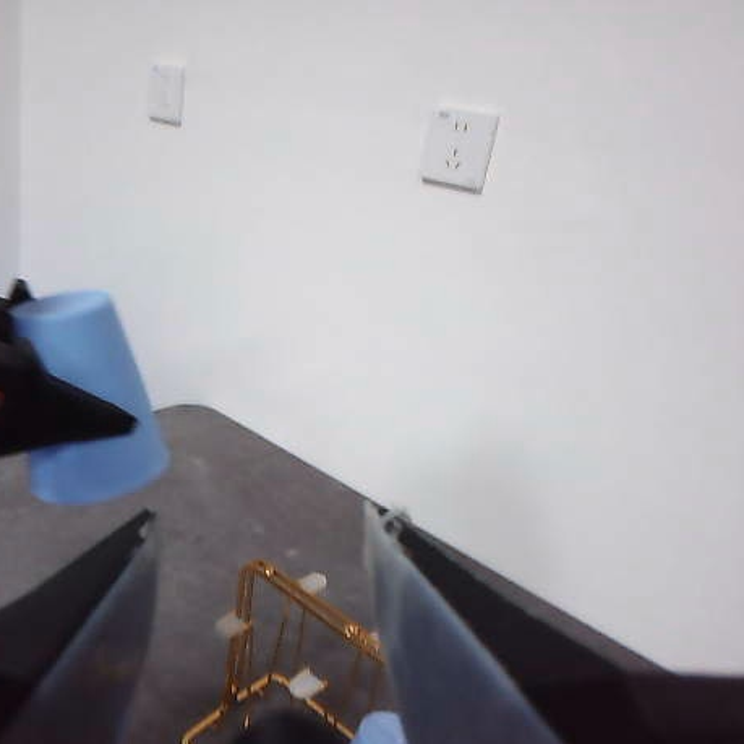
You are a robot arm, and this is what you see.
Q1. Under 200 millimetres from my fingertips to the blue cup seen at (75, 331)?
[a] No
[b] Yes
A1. a

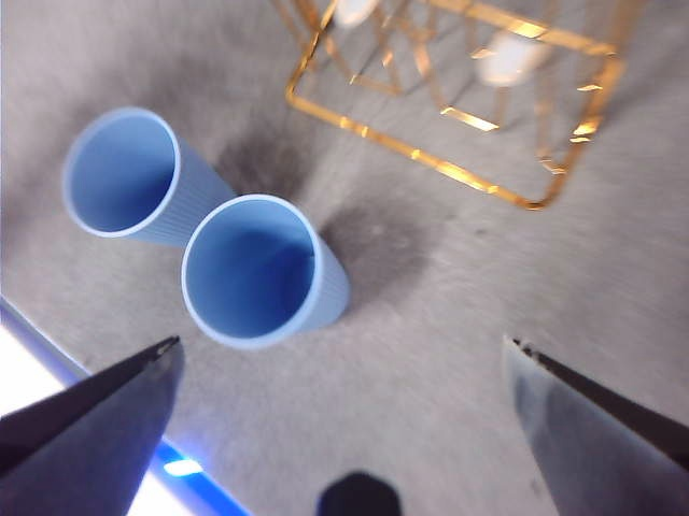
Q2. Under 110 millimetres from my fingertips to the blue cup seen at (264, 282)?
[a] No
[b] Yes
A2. a

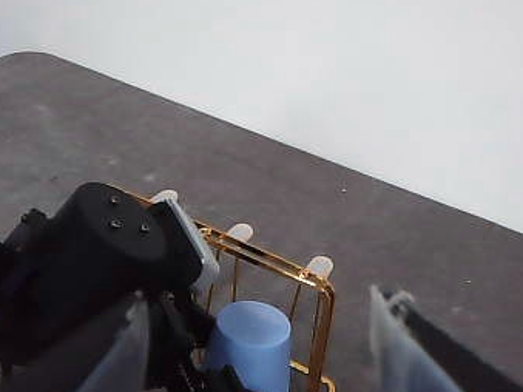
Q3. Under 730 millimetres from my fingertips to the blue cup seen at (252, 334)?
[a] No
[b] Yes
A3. b

